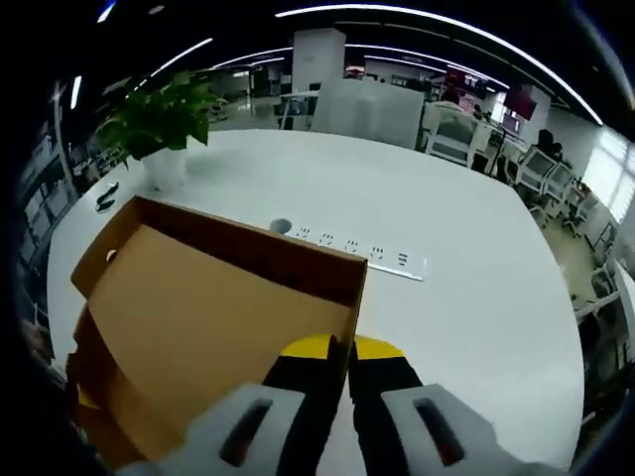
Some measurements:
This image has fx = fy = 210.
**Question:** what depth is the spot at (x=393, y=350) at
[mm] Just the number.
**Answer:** 87

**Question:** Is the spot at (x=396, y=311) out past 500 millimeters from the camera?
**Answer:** No.

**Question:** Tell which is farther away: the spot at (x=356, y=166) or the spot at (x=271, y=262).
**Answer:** spot at (x=356, y=166)

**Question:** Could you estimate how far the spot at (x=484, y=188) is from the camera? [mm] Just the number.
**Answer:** 559

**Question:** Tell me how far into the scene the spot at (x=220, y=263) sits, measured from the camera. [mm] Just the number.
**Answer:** 158

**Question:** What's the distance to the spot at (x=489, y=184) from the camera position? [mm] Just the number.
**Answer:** 596

